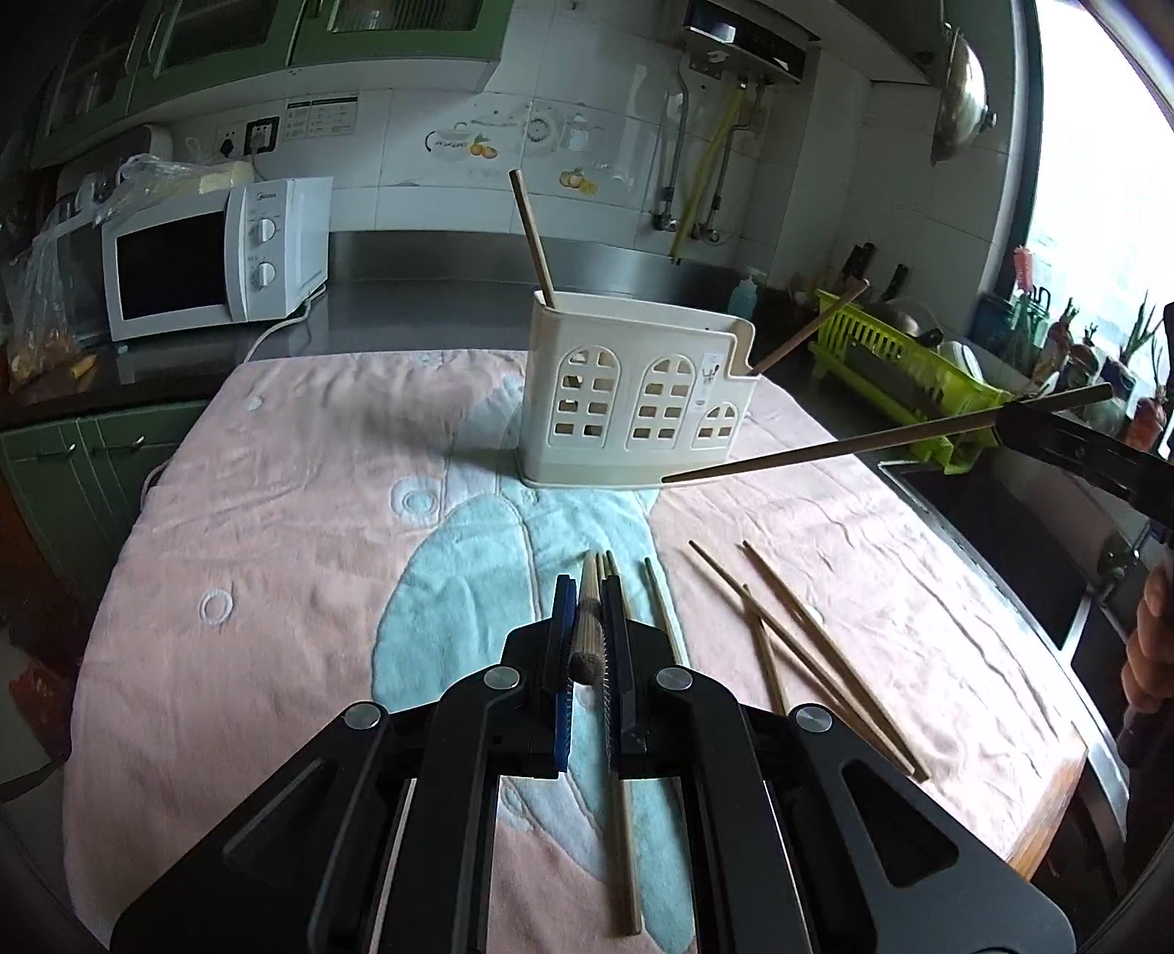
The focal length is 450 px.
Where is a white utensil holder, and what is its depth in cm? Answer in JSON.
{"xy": [637, 392], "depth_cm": 33.2}
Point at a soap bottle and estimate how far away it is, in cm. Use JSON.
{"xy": [743, 296], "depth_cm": 106.0}
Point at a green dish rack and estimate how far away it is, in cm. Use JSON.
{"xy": [952, 389], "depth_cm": 56.8}
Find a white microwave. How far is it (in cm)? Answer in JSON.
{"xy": [242, 253], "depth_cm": 49.5}
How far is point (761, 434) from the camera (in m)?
0.53
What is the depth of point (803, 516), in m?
0.39
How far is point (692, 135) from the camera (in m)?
0.92
